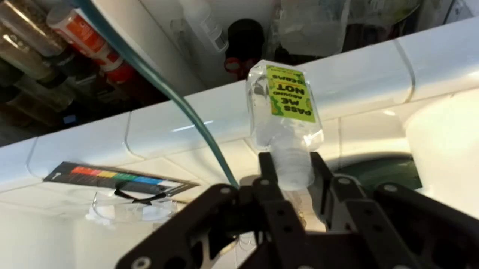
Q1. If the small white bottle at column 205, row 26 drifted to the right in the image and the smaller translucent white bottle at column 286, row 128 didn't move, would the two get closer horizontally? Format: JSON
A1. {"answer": "yes"}

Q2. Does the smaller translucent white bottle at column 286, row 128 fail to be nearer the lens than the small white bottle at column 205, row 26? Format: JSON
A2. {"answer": "no"}

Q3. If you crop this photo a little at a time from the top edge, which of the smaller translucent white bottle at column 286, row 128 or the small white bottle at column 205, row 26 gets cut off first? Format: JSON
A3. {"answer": "the small white bottle"}

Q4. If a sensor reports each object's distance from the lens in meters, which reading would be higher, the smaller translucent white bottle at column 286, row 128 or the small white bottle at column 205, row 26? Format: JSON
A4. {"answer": "the small white bottle"}

